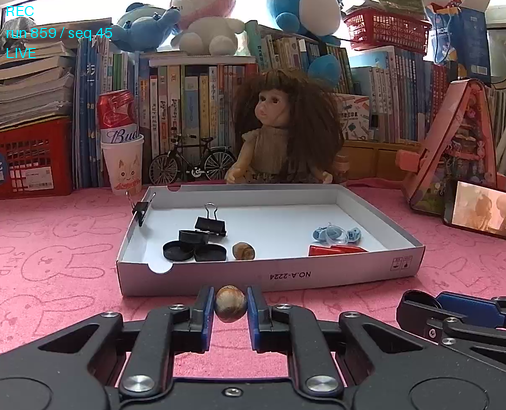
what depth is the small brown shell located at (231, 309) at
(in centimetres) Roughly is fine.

14 centimetres

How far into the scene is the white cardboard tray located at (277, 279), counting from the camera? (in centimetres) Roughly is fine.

26 centimetres

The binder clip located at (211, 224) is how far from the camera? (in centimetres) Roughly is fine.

36 centimetres

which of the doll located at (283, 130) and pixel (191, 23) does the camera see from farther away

Pixel (191, 23)

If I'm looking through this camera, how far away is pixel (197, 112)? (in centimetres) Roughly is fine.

60 centimetres

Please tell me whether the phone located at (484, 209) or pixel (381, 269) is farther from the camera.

The phone located at (484, 209)

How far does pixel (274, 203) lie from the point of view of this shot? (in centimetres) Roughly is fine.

48 centimetres

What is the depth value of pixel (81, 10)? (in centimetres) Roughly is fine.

61 centimetres

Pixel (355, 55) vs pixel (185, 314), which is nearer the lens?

Pixel (185, 314)

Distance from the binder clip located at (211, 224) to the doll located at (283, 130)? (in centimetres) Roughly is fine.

24 centimetres

